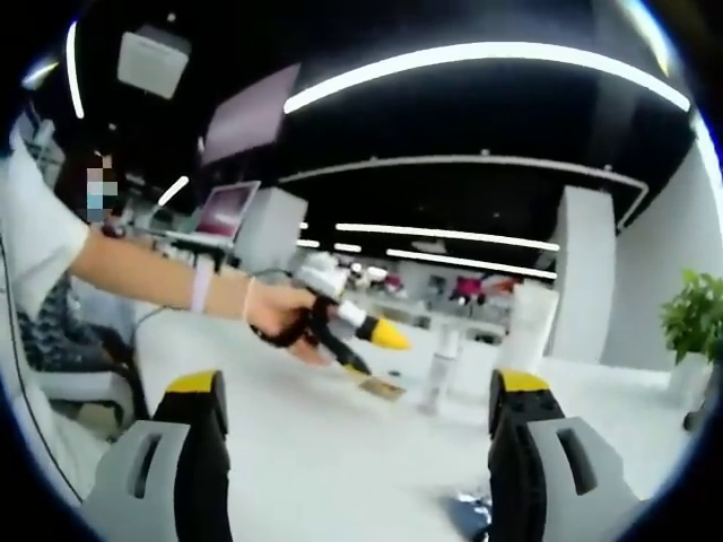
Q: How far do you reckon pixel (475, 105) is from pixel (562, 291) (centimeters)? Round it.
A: approx. 218 cm
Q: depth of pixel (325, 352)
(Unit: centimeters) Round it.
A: approx. 32 cm
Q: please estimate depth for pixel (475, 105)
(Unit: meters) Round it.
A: approx. 1.76 m
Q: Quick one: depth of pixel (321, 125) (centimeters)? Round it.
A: approx. 287 cm
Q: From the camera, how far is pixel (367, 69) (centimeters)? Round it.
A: approx. 139 cm
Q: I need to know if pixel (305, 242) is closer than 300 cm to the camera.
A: nope
